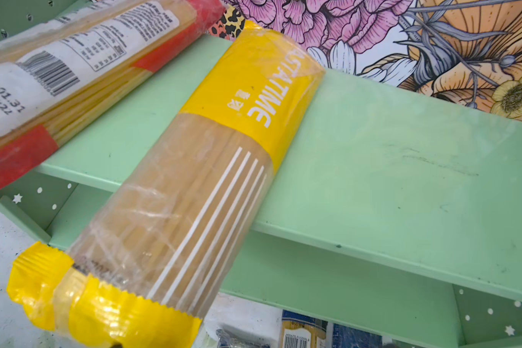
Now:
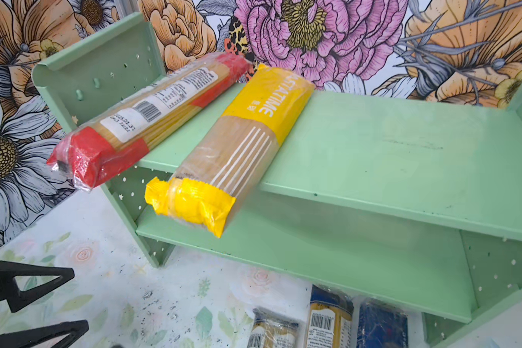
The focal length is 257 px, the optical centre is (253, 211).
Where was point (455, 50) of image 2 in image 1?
[467, 35]
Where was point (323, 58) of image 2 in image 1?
[312, 14]
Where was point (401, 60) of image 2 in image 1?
[404, 36]
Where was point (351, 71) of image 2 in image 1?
[343, 39]
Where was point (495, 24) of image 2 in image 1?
[519, 11]
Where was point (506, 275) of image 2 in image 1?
[507, 316]
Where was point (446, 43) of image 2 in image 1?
[460, 25]
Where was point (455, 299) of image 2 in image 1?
[441, 331]
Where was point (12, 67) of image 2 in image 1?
out of view
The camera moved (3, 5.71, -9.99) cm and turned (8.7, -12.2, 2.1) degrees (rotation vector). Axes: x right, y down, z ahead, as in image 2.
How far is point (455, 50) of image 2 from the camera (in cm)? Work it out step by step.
In image 1: (467, 35)
Lens distortion: small, but non-square pixels can throw off triangulation
Depth ~ 41.2 cm
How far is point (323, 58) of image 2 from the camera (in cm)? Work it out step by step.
In image 1: (312, 14)
Lens distortion: small, but non-square pixels can throw off triangulation
Depth ~ 52.3 cm
